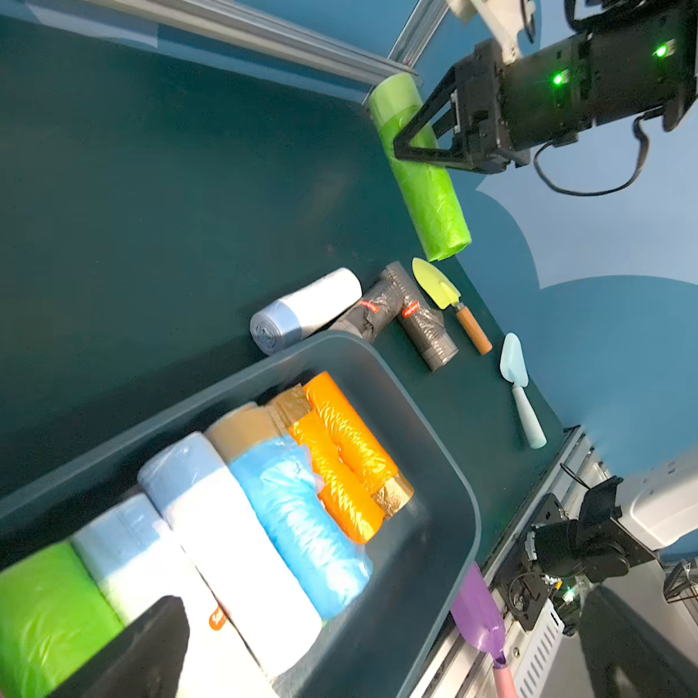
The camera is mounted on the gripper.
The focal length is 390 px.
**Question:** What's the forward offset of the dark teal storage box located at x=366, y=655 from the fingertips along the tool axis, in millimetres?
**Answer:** 127mm.

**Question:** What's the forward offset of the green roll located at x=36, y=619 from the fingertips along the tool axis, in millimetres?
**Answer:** 50mm.

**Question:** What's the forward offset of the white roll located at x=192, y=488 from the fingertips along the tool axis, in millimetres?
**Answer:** 123mm.

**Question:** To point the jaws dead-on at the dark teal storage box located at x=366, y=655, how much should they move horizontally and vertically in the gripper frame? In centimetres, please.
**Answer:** Left 1.1cm / down 24.7cm.

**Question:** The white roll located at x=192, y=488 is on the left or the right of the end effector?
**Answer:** Left.

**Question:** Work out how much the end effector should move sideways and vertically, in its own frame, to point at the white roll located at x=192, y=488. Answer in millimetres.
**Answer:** Left 115mm / down 77mm.

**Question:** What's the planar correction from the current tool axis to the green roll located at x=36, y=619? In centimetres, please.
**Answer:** Left 15.7cm / down 8.4cm.

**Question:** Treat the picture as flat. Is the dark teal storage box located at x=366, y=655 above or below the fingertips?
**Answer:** Below.

